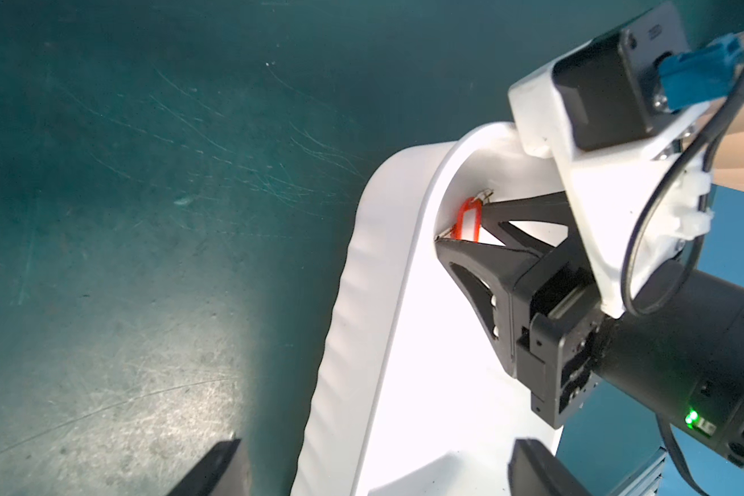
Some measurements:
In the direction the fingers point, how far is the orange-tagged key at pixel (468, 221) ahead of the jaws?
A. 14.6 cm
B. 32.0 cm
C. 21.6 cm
A
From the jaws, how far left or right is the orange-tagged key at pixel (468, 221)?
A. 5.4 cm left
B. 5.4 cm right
B
